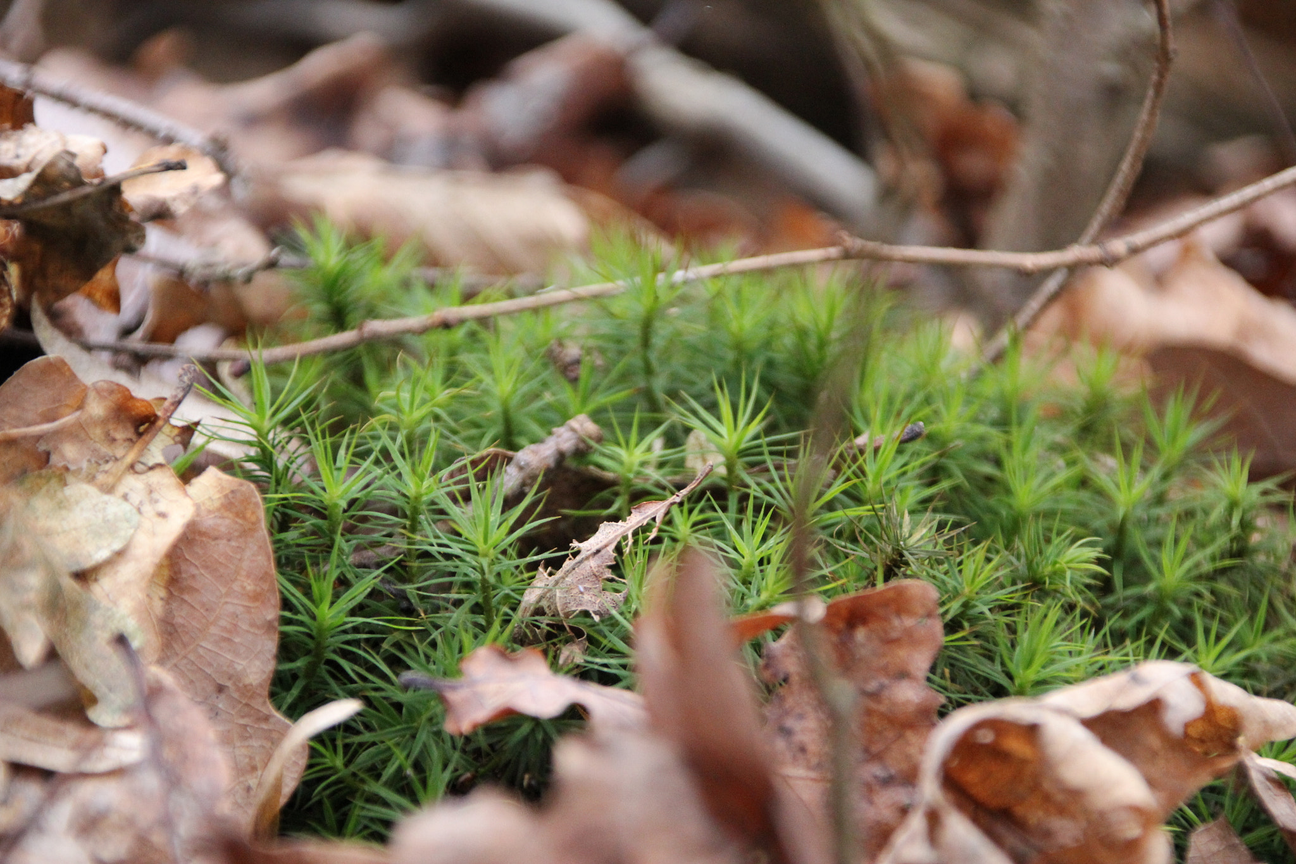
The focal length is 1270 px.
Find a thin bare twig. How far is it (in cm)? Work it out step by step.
Location: (295, 262)
Opposite edges: (132, 254), (541, 281)
Apparent size = sqrt((541 - 132)^2 + (281 - 254)^2) = 410 px
Real size: about 7.2 cm
Distance from the camera = focal length * real size / apparent size = 1270 * 7.2 / 410 = 22.3 cm
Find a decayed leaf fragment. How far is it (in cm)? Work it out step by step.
Location: (228, 628)
Opposite edges: (207, 470), (249, 818)
Apparent size = sqrt((249 - 207)^2 + (818 - 470)^2) = 351 px
Real size: about 4.5 cm
Distance from the camera = focal length * real size / apparent size = 1270 * 4.5 / 351 = 16.3 cm
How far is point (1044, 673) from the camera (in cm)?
16.9
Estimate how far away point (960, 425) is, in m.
0.208
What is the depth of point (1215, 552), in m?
0.203
